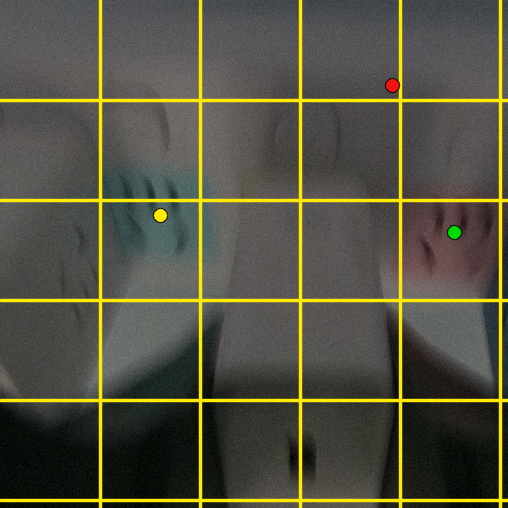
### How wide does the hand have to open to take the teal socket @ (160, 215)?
About 3 cm across.

